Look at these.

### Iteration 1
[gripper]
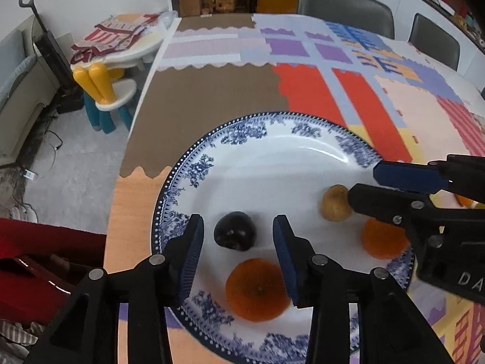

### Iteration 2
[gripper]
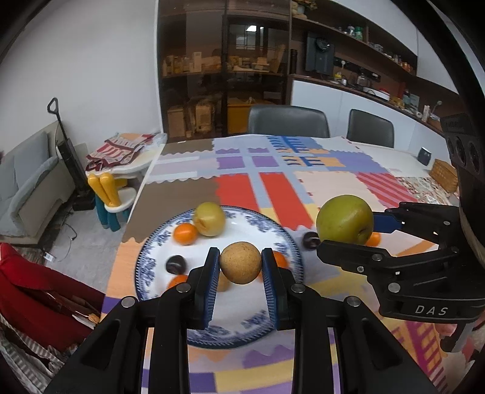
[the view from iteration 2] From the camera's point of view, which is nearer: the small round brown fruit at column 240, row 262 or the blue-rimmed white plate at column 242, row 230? Between the blue-rimmed white plate at column 242, row 230 and the small round brown fruit at column 240, row 262, the nearer to the camera turns out to be the small round brown fruit.
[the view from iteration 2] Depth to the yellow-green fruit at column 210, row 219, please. The camera depth at the yellow-green fruit at column 210, row 219 is 25cm.
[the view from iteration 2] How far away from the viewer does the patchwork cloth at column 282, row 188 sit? The distance from the camera to the patchwork cloth at column 282, row 188 comes out to 38cm.
